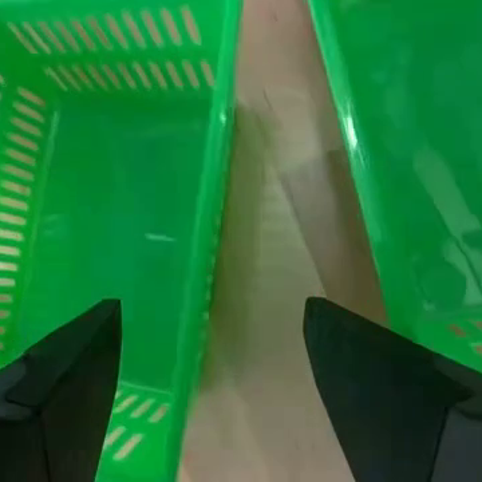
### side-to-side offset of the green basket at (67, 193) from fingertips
About 6.3 centimetres left, I think.

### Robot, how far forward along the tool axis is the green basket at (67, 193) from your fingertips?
About 10.1 centimetres.

